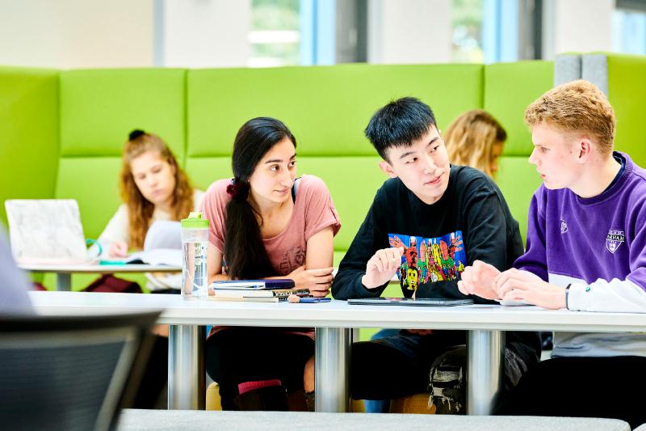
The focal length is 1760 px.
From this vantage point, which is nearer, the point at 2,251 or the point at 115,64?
the point at 2,251

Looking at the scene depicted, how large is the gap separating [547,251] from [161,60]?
636 centimetres

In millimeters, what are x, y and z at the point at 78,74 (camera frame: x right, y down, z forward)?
(-1205, -693, 8672)

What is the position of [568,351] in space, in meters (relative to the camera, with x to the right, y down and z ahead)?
(0.52, 0.29, 3.70)

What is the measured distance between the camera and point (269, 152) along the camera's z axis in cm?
453

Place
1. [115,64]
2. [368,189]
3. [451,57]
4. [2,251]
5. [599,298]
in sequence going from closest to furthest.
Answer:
[2,251], [599,298], [368,189], [115,64], [451,57]

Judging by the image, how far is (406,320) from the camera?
318 cm

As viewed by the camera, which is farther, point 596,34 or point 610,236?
point 596,34

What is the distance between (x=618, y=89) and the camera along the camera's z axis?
7.40 meters

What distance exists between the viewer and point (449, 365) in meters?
3.82

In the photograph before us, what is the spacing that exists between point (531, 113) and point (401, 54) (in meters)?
7.88

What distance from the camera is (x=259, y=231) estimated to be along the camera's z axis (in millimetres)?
4570

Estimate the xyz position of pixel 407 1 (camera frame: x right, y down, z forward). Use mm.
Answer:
(565, -1432, 11766)

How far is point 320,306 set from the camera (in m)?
3.42

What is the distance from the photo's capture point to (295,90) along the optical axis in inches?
331

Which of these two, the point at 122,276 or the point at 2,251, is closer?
the point at 2,251

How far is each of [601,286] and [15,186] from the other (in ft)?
18.3

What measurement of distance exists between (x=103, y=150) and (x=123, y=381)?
678 cm

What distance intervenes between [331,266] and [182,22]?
5856 millimetres

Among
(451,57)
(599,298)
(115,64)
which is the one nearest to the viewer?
(599,298)

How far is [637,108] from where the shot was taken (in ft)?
24.9

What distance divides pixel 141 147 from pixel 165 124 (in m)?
0.97

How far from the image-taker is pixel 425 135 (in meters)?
4.21
